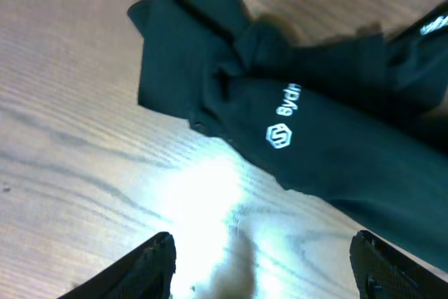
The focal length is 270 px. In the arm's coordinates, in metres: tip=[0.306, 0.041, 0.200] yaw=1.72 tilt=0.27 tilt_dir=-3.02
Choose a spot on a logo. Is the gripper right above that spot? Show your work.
Logo: at (277, 133)
Going straight down, the gripper lands at: (261, 150)
Offset right in the image ≈ 0.015 m
Offset up in the image ≈ 0.018 m
Image right, in the arm's axes = (cos(yaw), sin(yaw)) = (cos(1.72), sin(1.72)) = (-0.149, 0.989)
Image up, in the arm's axes = (-sin(yaw), cos(yaw)) = (-0.989, -0.149)
Move = offset right · image right + offset up · image up = 0.015 · (-0.149, 0.989) + 0.018 · (-0.989, -0.149) = (-0.020, 0.012) m
Goal = tip + move = (0.306, 0.041) + (-0.020, 0.012) = (0.286, 0.053) m
Length of the move = √((-0.020)² + 0.012²) = 0.023 m
Lined up (within 0.02 m)? 0.023 ≥ 0.02, so no
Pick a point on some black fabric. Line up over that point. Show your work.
Black fabric: at (227, 78)
Going straight down, the gripper lands at: (261, 150)
Offset right in the image ≈ -0.035 m
Offset up in the image ≈ 0.071 m
Image right, in the arm's axes = (cos(yaw), sin(yaw)) = (cos(1.72), sin(1.72)) = (-0.149, 0.989)
Image up, in the arm's axes = (-sin(yaw), cos(yaw)) = (-0.989, -0.149)
Move = offset right · image right + offset up · image up = -0.035 · (-0.149, 0.989) + 0.071 · (-0.989, -0.149) = (-0.065, -0.045) m
Goal = tip + move = (0.306, 0.041) + (-0.065, -0.045) = (0.241, -0.004) m
Length of the move = √((-0.065)² + (-0.045)²) = 0.079 m
Already lined up (within 0.02 m)? 0.079 ≥ 0.02, so no
